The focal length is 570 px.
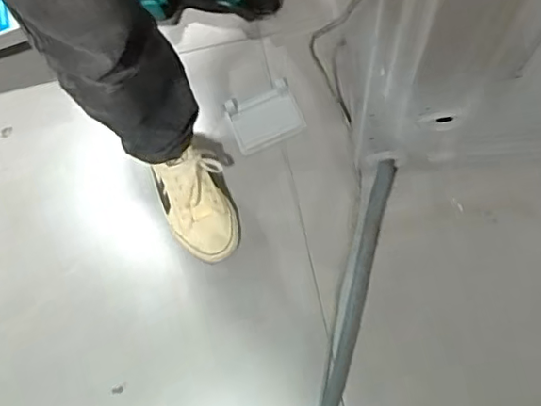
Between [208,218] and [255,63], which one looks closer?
[208,218]

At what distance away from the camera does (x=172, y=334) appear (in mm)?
924

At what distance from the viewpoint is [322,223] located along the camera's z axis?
0.935m

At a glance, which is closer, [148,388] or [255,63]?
[148,388]

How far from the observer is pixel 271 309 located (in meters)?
0.917

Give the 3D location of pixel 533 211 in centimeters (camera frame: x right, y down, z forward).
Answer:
(42.8, 1.4, 90.1)

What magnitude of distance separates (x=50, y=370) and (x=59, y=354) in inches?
1.02

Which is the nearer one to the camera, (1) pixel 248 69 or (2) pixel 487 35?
(2) pixel 487 35

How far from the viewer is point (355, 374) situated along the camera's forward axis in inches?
34.24

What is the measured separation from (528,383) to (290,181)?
1.609ft

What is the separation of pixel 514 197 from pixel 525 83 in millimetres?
384

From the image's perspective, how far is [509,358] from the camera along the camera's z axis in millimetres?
890

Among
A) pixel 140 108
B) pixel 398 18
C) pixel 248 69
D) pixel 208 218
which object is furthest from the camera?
pixel 248 69

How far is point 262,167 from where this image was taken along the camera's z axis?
37.95 inches

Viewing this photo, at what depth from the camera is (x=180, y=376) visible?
2.968 feet

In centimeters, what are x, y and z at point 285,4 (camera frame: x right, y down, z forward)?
(2.7, -36.5, 101.6)

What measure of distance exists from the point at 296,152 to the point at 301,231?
13.8cm

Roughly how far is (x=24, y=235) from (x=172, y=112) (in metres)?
0.370

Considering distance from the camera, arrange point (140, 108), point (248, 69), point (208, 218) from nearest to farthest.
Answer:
point (140, 108) < point (208, 218) < point (248, 69)

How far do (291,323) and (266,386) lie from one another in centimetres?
10.1

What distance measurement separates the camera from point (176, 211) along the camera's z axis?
908mm

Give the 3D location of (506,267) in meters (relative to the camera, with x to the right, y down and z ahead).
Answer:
(0.382, 0.103, 0.906)

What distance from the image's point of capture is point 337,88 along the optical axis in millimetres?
960
